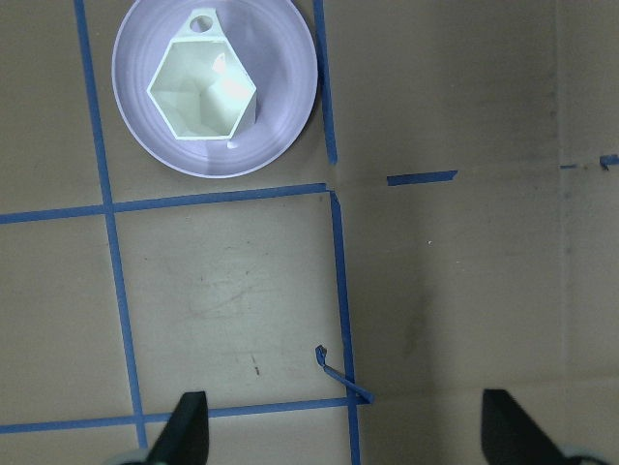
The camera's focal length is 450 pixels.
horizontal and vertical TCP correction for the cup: left by 4.9in, up by 6.8in
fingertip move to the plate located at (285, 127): left by 1.5in, up by 5.3in, forward by 12.1in
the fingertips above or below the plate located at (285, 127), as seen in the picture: below
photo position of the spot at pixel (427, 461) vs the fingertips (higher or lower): lower
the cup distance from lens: 17.9in
